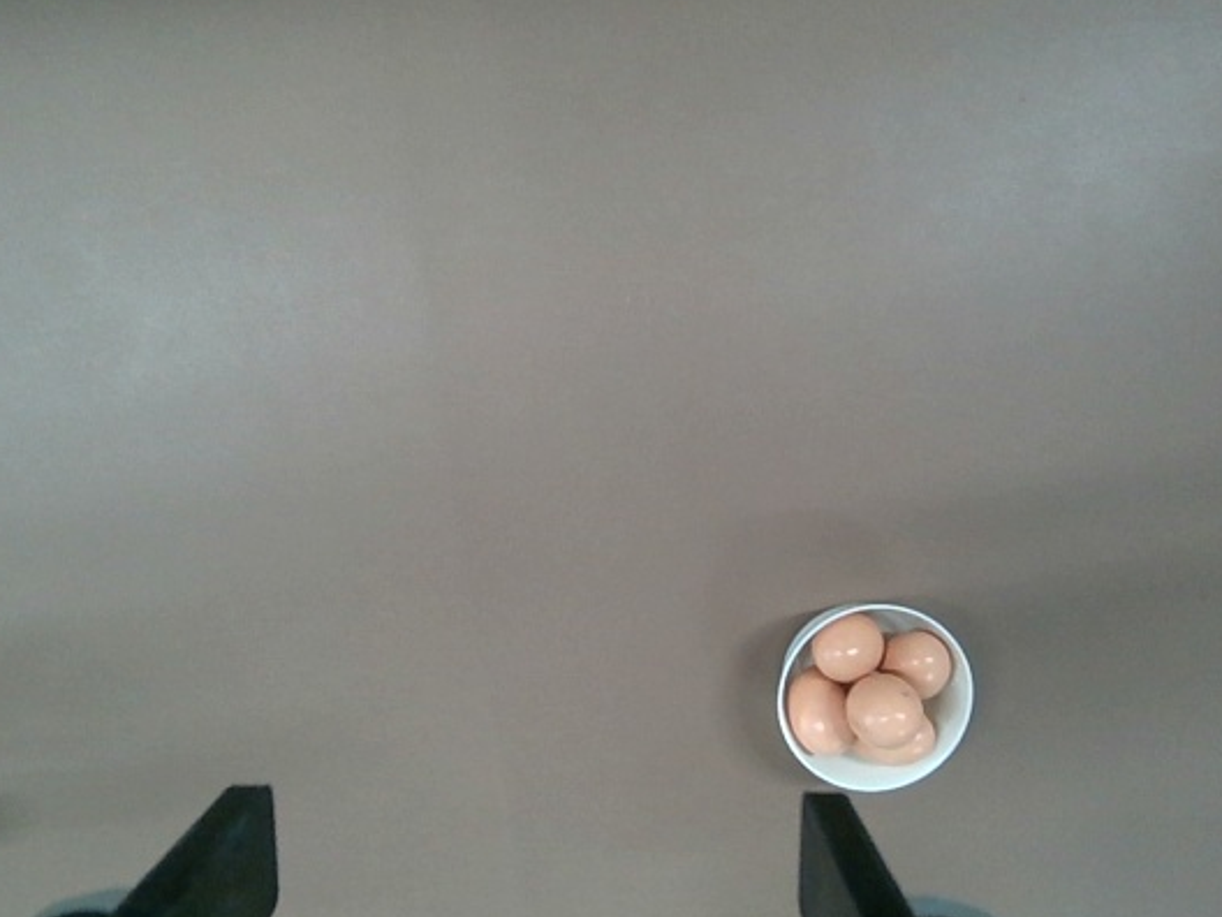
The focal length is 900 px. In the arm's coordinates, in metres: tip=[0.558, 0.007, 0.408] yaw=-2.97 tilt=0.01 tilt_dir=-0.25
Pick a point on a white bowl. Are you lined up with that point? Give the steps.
White bowl: pixel (878, 781)
Where the gripper would land: (590, 509)
Gap right in the picture ≈ 0.176 m
Gap up in the picture ≈ -0.164 m
Picture right, in the arm's axes = (cos(yaw), sin(yaw)) = (cos(-2.97), sin(-2.97)) = (-0.985, -0.171)
Picture up, in the arm's axes = (-sin(yaw), cos(yaw)) = (0.171, -0.985)
Move = gap right × picture right + gap up × picture up = 0.176 × (-0.985, -0.171) + (-0.164) × (0.171, -0.985) = (-0.201, 0.131) m
Target = tip + move = (0.558, 0.007) + (-0.201, 0.131) = (0.357, 0.138) m
Length of the move = √((-0.201)² + 0.131²) = 0.240 m
Lined up (within 0.02 m)? 0.240 ≥ 0.02, so no
